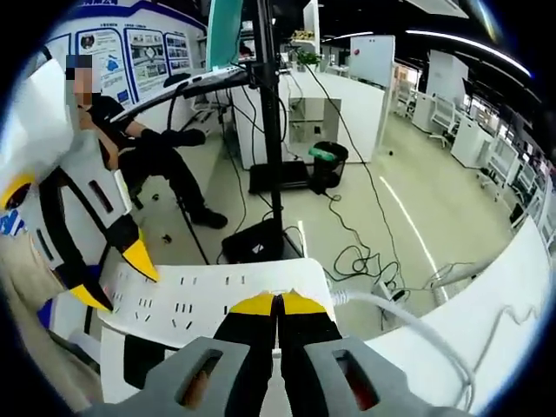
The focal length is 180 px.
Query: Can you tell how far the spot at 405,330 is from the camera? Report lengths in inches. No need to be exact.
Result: 4
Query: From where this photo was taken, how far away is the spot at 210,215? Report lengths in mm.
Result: 1141
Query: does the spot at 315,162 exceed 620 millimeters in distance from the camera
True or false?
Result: True
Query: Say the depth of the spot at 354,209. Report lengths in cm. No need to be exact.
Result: 120
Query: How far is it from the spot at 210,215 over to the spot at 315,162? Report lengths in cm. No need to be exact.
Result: 83
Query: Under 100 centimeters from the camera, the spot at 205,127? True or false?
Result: False
